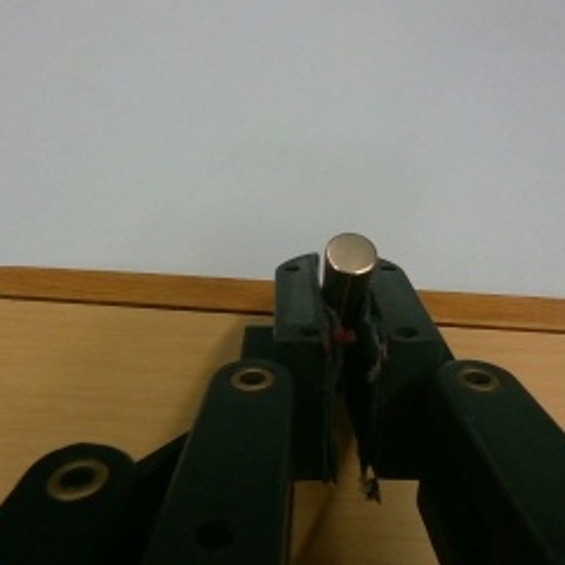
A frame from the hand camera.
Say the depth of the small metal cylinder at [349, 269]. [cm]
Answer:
Close to 8.3 cm.
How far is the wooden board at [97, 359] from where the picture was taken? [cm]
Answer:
Looks like 10.1 cm.
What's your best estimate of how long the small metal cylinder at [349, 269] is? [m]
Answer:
About 0.016 m.
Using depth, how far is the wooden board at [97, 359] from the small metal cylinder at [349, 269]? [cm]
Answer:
5.4 cm or so.
